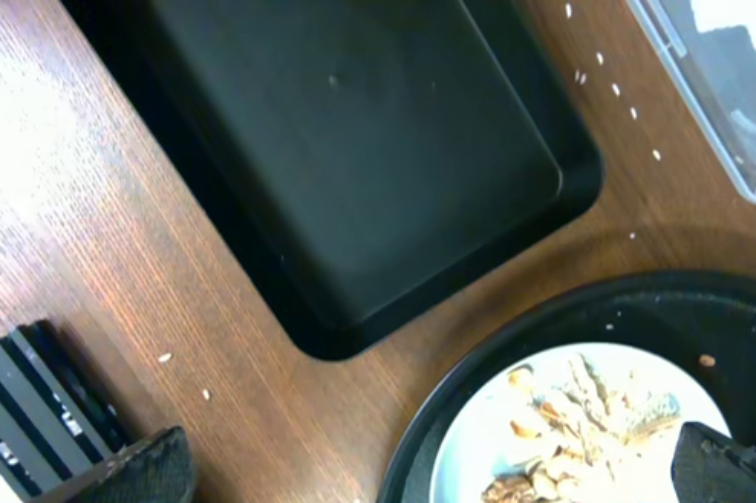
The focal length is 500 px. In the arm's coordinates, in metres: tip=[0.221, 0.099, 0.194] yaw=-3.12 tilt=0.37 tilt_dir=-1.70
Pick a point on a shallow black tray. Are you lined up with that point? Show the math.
Shallow black tray: pixel (343, 153)
Where the gripper would land: (416, 308)
Error right in the picture ≈ -0.042 m
Error up in the picture ≈ 0.087 m
Picture right, in the arm's axes = (cos(yaw), sin(yaw)) = (cos(-3.12), sin(-3.12)) = (-1.000, -0.022)
Picture up, in the arm's axes = (-sin(yaw), cos(yaw)) = (0.022, -1.000)
Move = error right × picture right + error up × picture up = -0.042 × (-1.000, -0.022) + 0.087 × (0.022, -1.000) = (0.044, -0.086) m
New position = tip + move = (0.221, 0.099) + (0.044, -0.086) = (0.265, 0.013) m
Distance to move = √(0.044² + (-0.086)²) = 0.097 m
Lined up (within 0.02 m)? 0.097 ≥ 0.02, so no
